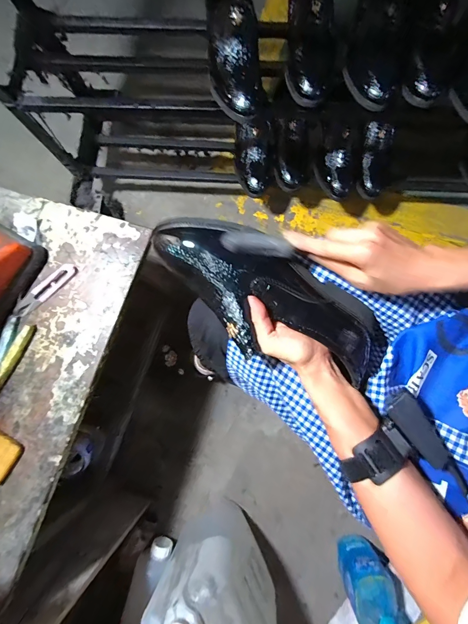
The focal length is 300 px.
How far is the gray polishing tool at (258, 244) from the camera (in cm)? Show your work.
Opposite edges: (220, 239), (295, 248)
Real span across the line of sight ~ 8.1 cm
Apparent span = sqrt((295 - 220)**2 + (248 - 239)**2) = 76 px
Depth = focal length * real span / apparent span = 300 * 8.1 / 76 = 32.0 cm
